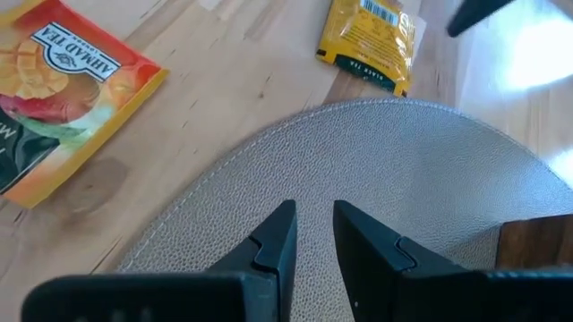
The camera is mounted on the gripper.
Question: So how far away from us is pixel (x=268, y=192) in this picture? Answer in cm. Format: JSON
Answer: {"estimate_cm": 13.4}

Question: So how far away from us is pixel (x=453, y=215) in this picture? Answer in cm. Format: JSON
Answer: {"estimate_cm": 16.9}

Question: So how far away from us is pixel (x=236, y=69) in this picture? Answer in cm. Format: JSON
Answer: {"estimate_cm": 15.1}

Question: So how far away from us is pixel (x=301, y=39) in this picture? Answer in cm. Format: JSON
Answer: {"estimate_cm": 17.3}

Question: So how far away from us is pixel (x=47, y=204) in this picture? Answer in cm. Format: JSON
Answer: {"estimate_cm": 10.4}

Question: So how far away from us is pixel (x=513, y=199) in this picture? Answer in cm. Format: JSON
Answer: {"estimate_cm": 19.3}

